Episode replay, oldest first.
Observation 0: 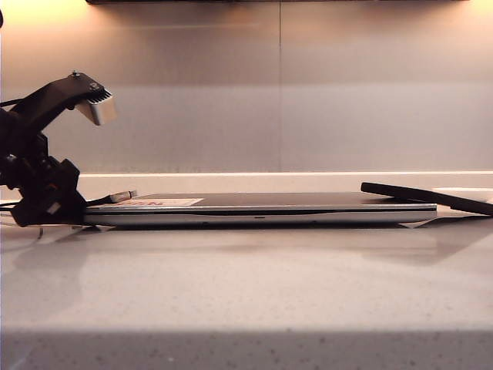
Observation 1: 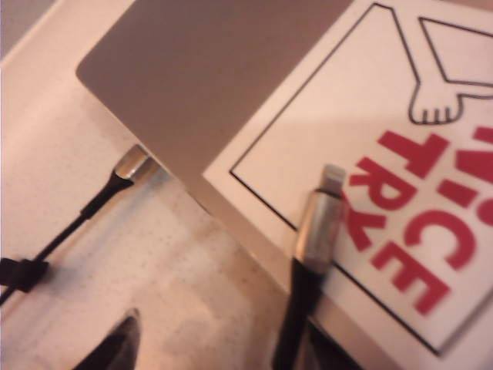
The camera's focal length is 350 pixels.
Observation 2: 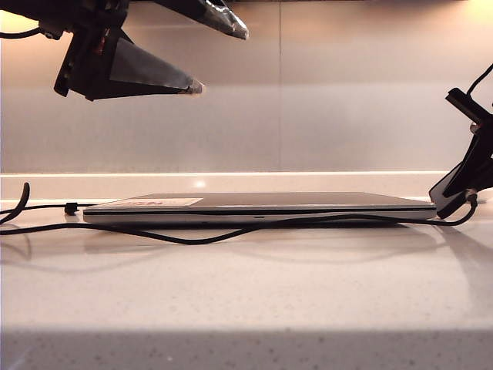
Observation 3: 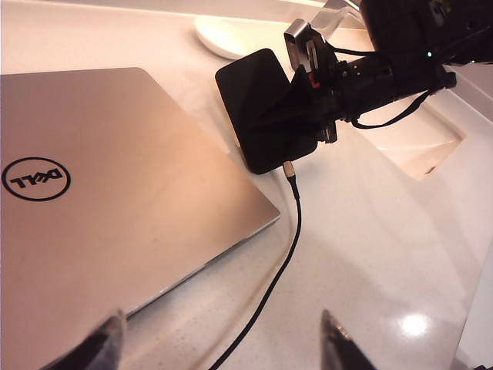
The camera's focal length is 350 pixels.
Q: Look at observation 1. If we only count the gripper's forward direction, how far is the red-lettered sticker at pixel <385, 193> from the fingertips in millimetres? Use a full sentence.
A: The forward offset of the red-lettered sticker at pixel <385, 193> from the gripper's fingertips along the gripper's axis is 20 mm.
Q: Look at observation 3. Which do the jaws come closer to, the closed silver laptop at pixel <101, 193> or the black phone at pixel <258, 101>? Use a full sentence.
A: Of the black phone at pixel <258, 101> and the closed silver laptop at pixel <101, 193>, the fingertips are closer to the closed silver laptop.
